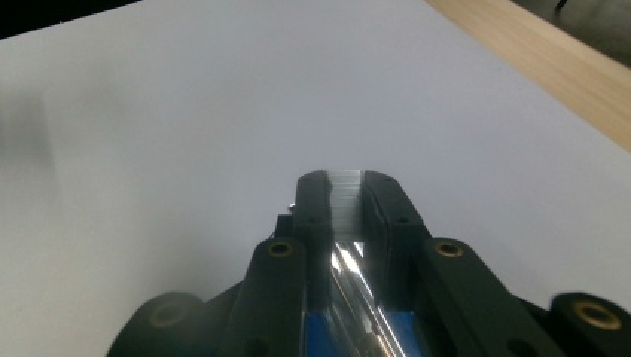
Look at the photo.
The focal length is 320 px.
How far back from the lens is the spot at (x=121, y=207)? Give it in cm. about 21.0 cm
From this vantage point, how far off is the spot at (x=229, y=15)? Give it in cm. about 32.4 cm
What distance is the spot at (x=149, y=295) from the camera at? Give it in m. about 0.177 m
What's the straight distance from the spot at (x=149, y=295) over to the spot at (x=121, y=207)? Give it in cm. about 6.6 cm
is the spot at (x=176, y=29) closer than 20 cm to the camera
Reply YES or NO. NO
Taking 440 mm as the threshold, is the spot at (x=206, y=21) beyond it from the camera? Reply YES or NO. NO
